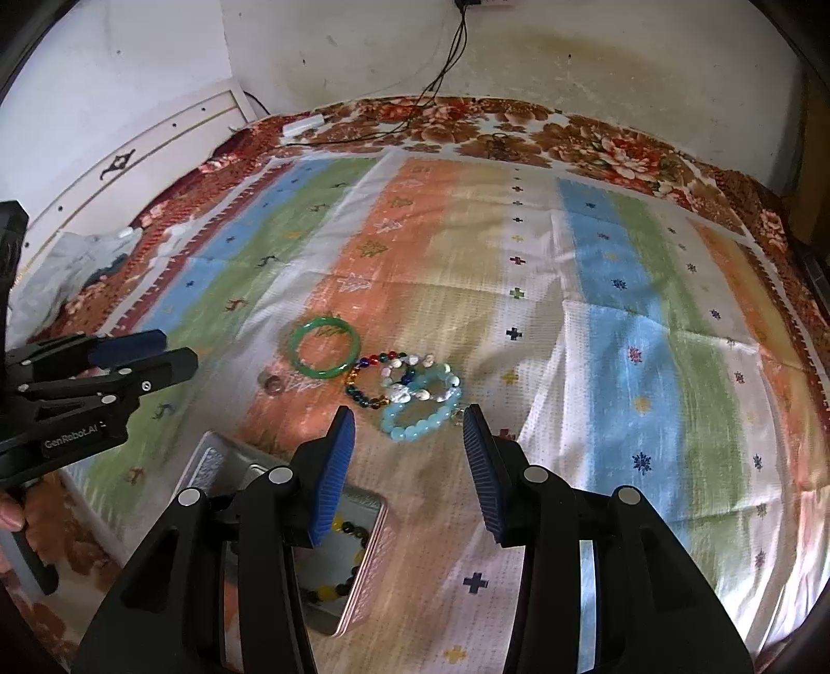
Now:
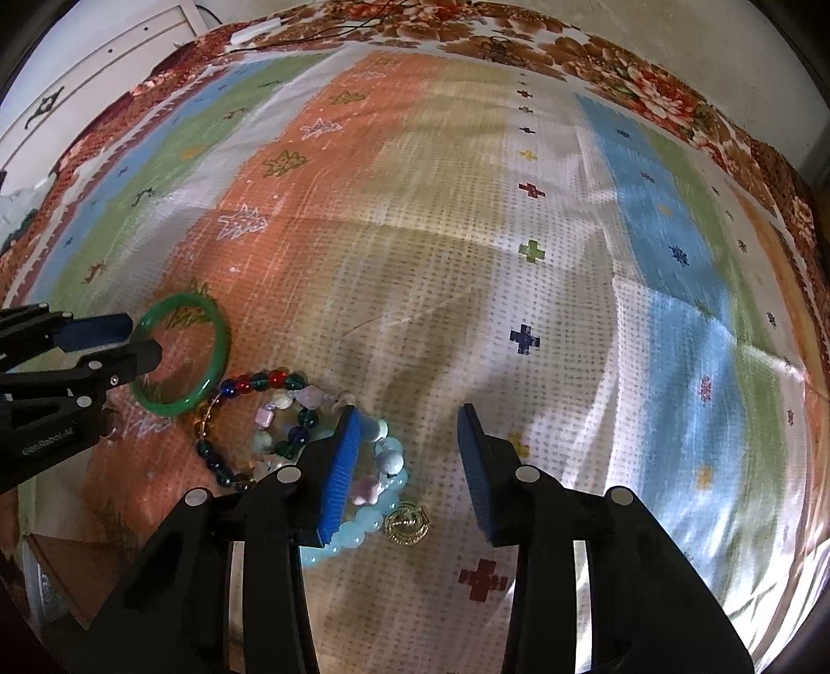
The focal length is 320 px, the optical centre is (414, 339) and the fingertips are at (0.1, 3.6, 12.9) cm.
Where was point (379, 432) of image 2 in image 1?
[446, 369]
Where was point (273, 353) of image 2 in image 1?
[388, 345]
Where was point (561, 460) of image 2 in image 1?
[536, 384]
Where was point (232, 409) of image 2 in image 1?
[366, 371]
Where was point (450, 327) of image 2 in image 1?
[476, 329]
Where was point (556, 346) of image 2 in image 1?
[531, 335]
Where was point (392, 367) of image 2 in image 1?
[450, 348]
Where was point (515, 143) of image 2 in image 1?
[509, 231]
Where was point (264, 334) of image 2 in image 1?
[381, 337]
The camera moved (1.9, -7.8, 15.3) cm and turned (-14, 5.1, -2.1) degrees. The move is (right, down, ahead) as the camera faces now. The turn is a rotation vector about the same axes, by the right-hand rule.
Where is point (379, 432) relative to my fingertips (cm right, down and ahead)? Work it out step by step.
In image 1: (446, 369)
Lens distortion: small
Corrected for the turn = (446, 369) rotated by (14, -5.1, 2.1) degrees = (418, 291)
Disparity in y = 291 - 432 = -141 px
Pixels from centre = 291 - 339 = -48 px
Depth = (focal length * move down - pixels from centre * move ahead) / disparity = (320 * (-7.8) - (-48) * 15.3) / (-141) = (-2496 - (-734.4)) / (-141) = -1761.6 / (-141) = 12.5 cm
Right of the camera = (x - centre x) * depth / focal length = (379 - 414) * 12.5 / 320 = -1.4 cm
Down from the camera = (y - centre y) * depth / focal length = (432 - 339) * 12.5 / 320 = 3.6 cm
From the fingertips = (right, down, depth) - fingertips = (-1.4, 3.6, 12.5) - (0.1, 3.6, 12.9) = (-1.5, 0.0, -0.4) cm
Between the fingers? yes
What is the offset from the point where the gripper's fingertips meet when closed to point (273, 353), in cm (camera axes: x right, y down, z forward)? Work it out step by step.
In image 1: (388, 345)
Lens distortion: small
Corrected for the turn = (388, 345) rotated by (14, -5.1, 2.1) degrees = (359, 264)
Disparity in y = 264 - 353 = -89 px
Pixels from centre = 264 - 339 = -75 px
Depth = (focal length * move down - pixels from centre * move ahead) / disparity = (320 * (-7.8) - (-75) * 15.3) / (-89) = (-2496 - (-1147.5)) / (-89) = -1348.5 / (-89) = 15.2 cm
Right of the camera ~ -7.2 cm
Down from the camera ~ 0.7 cm
From the fingertips = (right, down, depth) - fingertips = (-7.2, 0.7, 15.2) - (0.1, 3.6, 12.9) = (-7.3, -2.9, 2.3) cm
Between the fingers? no
